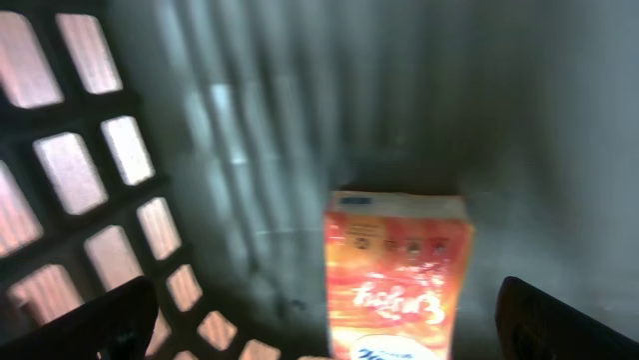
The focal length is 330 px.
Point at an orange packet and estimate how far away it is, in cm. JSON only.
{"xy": [397, 235], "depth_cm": 11.0}
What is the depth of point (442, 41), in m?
0.11
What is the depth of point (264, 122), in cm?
13.6
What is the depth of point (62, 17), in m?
0.10
